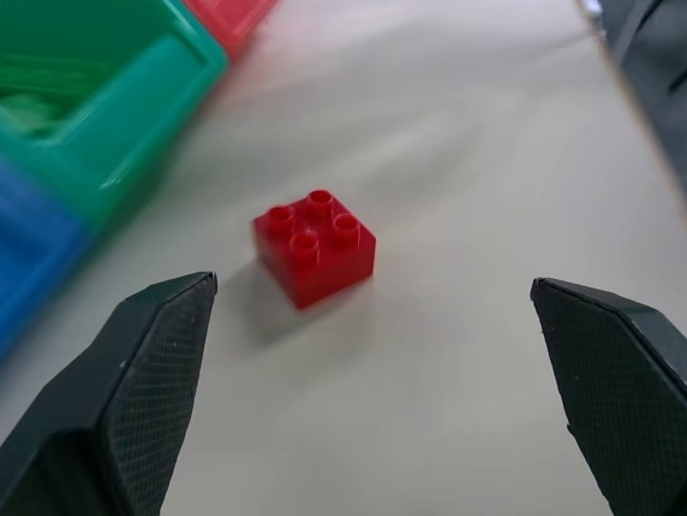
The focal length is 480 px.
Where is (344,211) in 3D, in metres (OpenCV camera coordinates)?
(0.000, -0.017, 0.171)

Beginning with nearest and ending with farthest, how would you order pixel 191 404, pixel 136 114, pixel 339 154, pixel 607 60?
pixel 191 404 → pixel 136 114 → pixel 339 154 → pixel 607 60

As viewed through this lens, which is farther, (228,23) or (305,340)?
(228,23)

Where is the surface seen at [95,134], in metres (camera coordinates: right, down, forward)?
(-0.091, -0.046, 0.173)

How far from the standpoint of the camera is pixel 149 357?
0.067 meters

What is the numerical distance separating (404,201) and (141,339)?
150 millimetres

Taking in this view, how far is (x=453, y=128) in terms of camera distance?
24.0 centimetres

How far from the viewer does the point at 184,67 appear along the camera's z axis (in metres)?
0.217

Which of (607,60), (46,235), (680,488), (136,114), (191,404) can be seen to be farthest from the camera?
(607,60)

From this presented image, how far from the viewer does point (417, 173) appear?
0.707 ft

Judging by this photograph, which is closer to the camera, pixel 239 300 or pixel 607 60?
pixel 239 300

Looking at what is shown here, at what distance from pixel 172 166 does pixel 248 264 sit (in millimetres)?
77

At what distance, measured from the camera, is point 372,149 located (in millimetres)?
230

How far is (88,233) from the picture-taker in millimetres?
162

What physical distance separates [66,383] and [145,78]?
0.173 meters

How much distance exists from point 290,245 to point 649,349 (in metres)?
0.110

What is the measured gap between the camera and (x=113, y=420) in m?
0.058

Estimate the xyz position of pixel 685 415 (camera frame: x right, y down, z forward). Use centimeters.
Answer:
(4.4, 2.0, 6.0)

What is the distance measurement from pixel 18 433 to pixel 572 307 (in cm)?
8.8

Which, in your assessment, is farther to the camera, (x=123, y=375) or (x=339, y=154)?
(x=339, y=154)

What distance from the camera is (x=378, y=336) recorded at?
15.8cm

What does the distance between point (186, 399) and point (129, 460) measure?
0.82 inches

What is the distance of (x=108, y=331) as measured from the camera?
69 mm
